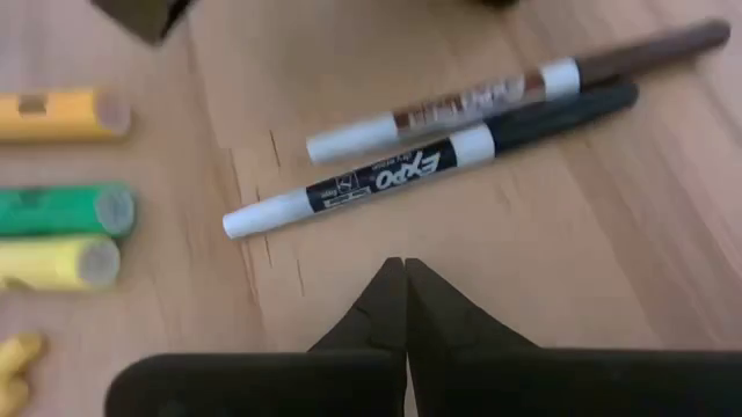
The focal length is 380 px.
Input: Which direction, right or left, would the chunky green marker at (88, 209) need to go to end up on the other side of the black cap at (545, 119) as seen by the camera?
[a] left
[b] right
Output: b
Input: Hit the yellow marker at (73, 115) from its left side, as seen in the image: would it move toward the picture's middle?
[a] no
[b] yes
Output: b
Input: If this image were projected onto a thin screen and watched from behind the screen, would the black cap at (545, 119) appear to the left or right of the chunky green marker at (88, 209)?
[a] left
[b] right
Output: a
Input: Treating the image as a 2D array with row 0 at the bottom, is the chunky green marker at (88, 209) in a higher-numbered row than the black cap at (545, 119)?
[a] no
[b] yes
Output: a
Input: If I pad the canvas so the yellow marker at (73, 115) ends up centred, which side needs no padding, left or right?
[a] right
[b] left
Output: a
